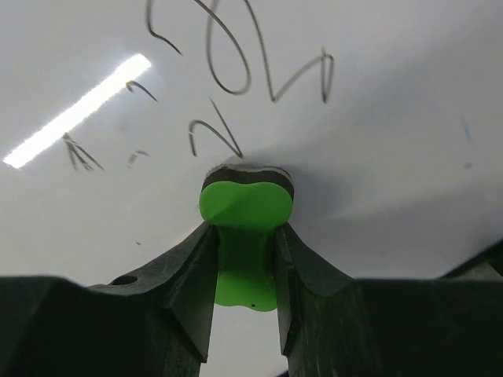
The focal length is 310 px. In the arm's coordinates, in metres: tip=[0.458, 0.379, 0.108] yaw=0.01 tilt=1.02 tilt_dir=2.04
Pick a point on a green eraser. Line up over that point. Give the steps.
Green eraser: at (244, 207)
Going straight down, the gripper lands at: (246, 225)
Gap right in the image ≈ 0.018 m
Gap up in the image ≈ 0.010 m
Image right, in the arm's axes = (cos(yaw), sin(yaw)) = (cos(0.01), sin(0.01)) = (1.000, 0.010)
Image up, in the arm's axes = (-sin(yaw), cos(yaw)) = (-0.010, 1.000)
Move = gap right × image right + gap up × image up = 0.018 × (1.000, 0.010) + 0.010 × (-0.010, 1.000) = (0.018, 0.010) m
Goal = tip + move = (0.458, 0.379) + (0.018, 0.010) = (0.476, 0.389) m
Length of the move = √(0.018² + 0.010²) = 0.021 m
Lined up before the move (within 0.02 m)? 0.021 ≥ 0.02, so no
